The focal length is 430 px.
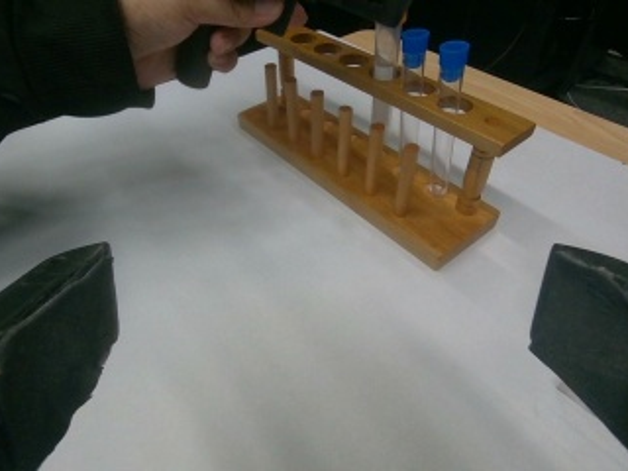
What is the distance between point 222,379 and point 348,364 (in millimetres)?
72

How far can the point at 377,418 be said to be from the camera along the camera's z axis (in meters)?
0.224

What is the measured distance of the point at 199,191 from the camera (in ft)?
1.159

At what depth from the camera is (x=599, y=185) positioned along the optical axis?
35.7 cm

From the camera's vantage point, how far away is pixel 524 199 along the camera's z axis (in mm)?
347

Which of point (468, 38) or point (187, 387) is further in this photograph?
point (468, 38)

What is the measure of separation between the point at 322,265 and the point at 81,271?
9.06 inches

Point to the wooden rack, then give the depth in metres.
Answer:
(375,165), 0.305 metres

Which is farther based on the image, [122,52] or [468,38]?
[468,38]

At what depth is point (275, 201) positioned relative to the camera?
1.128ft

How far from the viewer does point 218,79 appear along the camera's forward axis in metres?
0.499

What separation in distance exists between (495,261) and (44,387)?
289 mm

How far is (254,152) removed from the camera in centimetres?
39.3

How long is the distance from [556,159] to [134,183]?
364 mm

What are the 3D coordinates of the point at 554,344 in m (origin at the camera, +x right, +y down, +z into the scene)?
(0.045, 0.021, 0.085)

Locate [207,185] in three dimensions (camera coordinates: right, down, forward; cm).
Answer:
(-9.2, -4.3, 35.9)

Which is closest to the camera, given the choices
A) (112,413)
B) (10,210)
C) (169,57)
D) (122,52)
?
(112,413)

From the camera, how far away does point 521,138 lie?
258 millimetres
